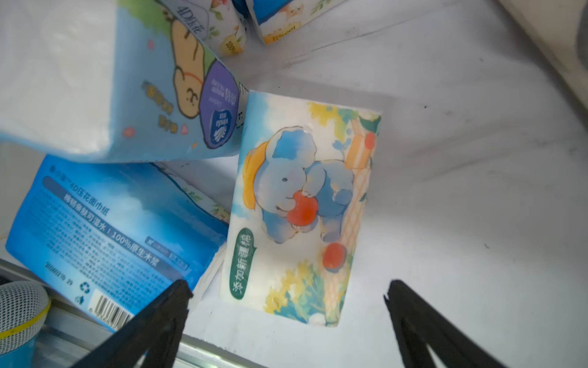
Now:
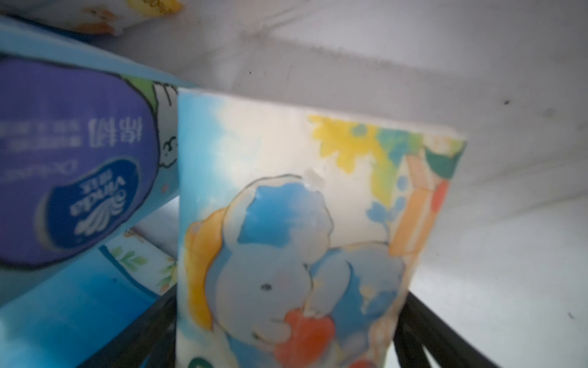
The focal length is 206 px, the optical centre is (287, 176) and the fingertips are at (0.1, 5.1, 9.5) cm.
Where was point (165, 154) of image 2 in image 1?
[237, 120]
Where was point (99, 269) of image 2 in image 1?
[178, 194]
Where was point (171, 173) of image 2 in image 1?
[238, 131]
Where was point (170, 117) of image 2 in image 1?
[242, 101]
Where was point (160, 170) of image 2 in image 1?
[235, 127]
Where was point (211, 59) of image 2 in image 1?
[258, 78]
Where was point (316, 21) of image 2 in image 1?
[317, 61]
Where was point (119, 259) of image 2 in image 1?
[187, 193]
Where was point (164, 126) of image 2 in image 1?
[240, 104]
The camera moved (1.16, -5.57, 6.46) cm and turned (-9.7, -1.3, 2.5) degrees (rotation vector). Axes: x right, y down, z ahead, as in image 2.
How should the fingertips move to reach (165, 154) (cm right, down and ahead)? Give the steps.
Match in image 1: (237, 120)
Lens distortion: small
With the camera's turn undone = (237, 120) rotated by (9.7, 1.3, -2.5) degrees = (236, 83)
Disparity in x = 236 − 165 = 71 px
Pixels from centre = 236 − 287 = -51 px
Depth = (focal length × move right − pixels from centre × move ahead) ÷ disparity = (206 × 1.16 − (-51) × 6.46) ÷ 71 = (238.96 − (-329.46)) ÷ 71 = 568.42 ÷ 71 = 8.0 cm
Right of the camera = (x − centre x) × depth ÷ focal length = (165 − 287) × 8.0 ÷ 206 = -4.7 cm
Down from the camera = (y − centre y) × depth ÷ focal length = (154 − 176) × 8.0 ÷ 206 = -0.9 cm
Offset = (right, down, depth) − fingertips = (-4.7, -0.9, 8.0) − (0.1, 5.1, 9.5) = (-4.8, -6.0, -1.5) cm
If I closed now, would that point be between the fingertips? no
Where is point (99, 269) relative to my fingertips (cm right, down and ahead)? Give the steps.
Match in image 1: (178, 194)
Lens distortion: small
With the camera's turn undone = (178, 194) rotated by (9.7, 1.3, -2.5) degrees = (184, 164)
Disparity in y = 164 − 269 = -105 px
Pixels from centre = 164 − 176 = -12 px
Depth = (focal length × move down − pixels from centre × move ahead) ÷ disparity = (206 × (-5.57) − (-12) × 6.46) ÷ (-105) = (-1147.42 − (-77.52)) ÷ (-105) = -1069.9 ÷ (-105) = 10.2 cm
Right of the camera ≈ -9.3 cm
Down from the camera ≈ 4.3 cm
Offset = (right, down, depth) − fingertips = (-9.3, 4.3, 10.2) − (0.1, 5.1, 9.5) = (-9.4, -0.8, 0.7) cm
If I closed now, would that point be between the fingertips? no
